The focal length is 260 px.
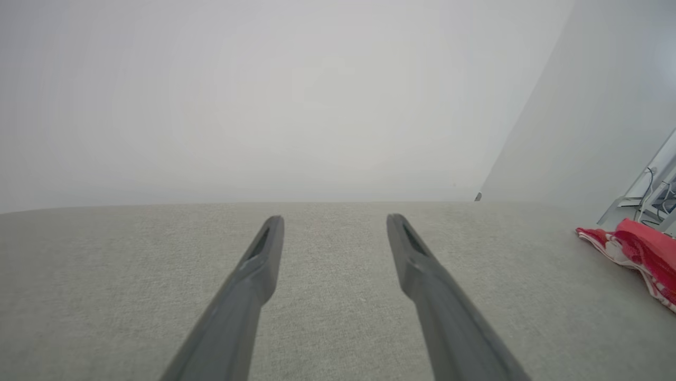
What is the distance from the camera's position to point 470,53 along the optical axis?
53.0 centimetres

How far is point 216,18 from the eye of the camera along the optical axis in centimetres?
36.4

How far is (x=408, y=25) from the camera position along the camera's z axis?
1.501 ft

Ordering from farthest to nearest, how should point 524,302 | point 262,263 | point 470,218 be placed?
point 470,218, point 524,302, point 262,263

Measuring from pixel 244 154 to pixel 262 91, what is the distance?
11.6 centimetres

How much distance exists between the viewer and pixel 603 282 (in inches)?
12.71

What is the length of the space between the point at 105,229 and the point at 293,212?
8.24 inches

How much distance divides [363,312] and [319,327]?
0.04 meters

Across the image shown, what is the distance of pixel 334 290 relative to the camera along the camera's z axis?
245 mm

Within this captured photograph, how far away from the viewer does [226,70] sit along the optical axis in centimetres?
40.1

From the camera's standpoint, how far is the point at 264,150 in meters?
0.48

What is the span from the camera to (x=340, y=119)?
505 millimetres

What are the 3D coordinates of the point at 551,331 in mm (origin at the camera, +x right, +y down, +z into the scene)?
(210, 146, 240)

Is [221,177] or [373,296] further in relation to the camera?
[221,177]

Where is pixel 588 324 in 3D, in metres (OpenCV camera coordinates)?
(0.268, 0.150, 0.256)

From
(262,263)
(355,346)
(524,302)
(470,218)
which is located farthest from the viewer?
(470,218)

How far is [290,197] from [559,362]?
458 millimetres

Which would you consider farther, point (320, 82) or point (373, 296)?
point (320, 82)

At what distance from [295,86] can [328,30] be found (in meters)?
0.10

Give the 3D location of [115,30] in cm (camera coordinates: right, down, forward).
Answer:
(-29.1, -20.1, 33.3)

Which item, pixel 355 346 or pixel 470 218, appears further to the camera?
pixel 470 218

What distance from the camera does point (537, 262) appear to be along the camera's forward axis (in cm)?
33.5

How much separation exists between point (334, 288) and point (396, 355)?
2.97 inches
